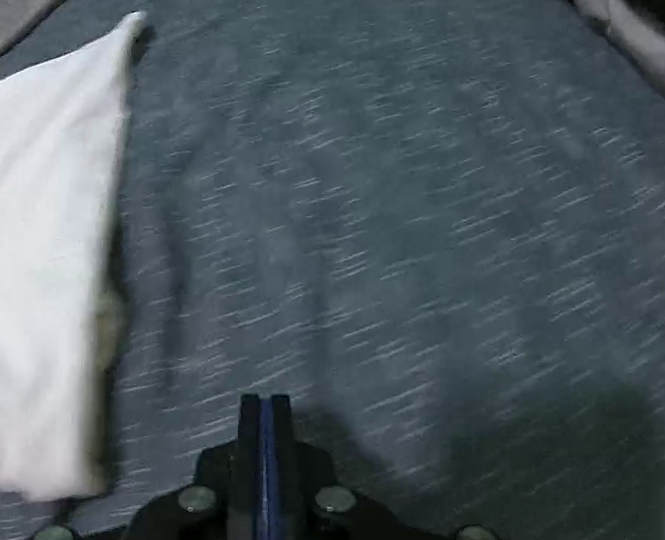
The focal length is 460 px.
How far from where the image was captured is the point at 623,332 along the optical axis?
12.7cm

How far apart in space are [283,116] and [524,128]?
0.110 metres

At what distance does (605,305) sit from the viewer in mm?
133

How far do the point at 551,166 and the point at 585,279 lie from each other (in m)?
0.052

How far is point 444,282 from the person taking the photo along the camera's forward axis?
0.487ft

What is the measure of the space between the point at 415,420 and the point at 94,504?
0.351 feet

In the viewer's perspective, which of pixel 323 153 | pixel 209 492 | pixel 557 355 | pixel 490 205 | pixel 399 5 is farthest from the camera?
pixel 399 5

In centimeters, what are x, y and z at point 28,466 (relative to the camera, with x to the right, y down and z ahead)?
(-10.4, 6.9, 12.2)

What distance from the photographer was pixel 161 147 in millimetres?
207

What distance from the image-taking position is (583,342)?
0.420 feet

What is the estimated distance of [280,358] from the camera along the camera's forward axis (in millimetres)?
143

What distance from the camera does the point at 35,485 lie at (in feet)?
0.389

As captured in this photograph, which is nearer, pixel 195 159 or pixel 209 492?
pixel 209 492

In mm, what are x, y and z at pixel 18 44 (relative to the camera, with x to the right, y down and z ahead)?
(-323, -252, 360)

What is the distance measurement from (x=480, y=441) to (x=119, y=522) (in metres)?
0.114

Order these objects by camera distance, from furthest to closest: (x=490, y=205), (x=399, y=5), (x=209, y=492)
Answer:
(x=399, y=5) > (x=490, y=205) > (x=209, y=492)

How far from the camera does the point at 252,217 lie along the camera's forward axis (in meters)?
0.176

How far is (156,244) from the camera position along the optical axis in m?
0.174

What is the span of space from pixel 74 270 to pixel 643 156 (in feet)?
0.801

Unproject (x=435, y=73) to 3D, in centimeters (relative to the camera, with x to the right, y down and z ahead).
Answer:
(5.4, -9.7, 20.9)

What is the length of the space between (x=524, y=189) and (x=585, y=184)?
0.090ft

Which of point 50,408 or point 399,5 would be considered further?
point 399,5
